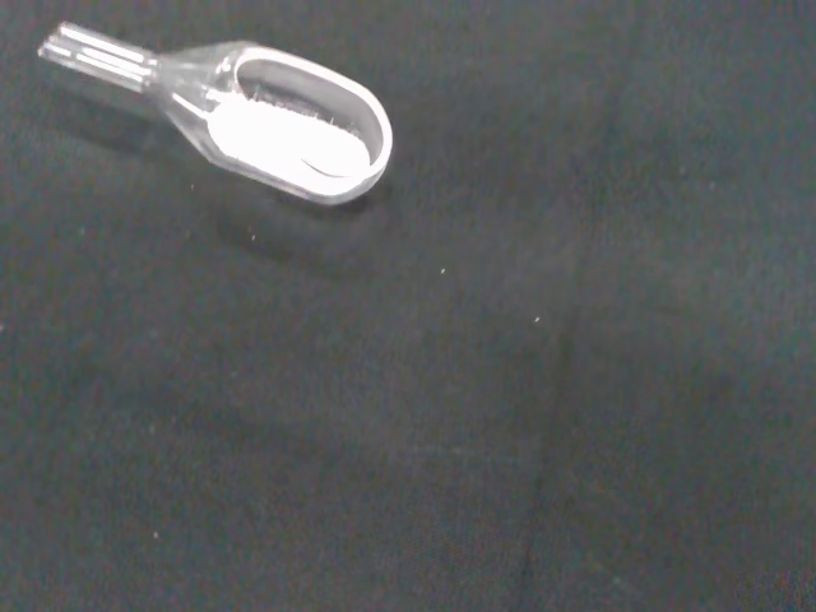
What's the weighing funnel @ x=287, y=121's width in centimeters? Reply in plain English.
Side to side, the width of the weighing funnel @ x=287, y=121 is about 3.2 cm.
How far from the camera would you say the weighing funnel @ x=287, y=121 is in centimeters? Reply in plain English.
The weighing funnel @ x=287, y=121 has a depth from the camera of 22.5 cm.
What length does the weighing funnel @ x=287, y=121 have in centimeters? Reply in plain English.
From one end to the other, the weighing funnel @ x=287, y=121 is roughly 10.9 cm.
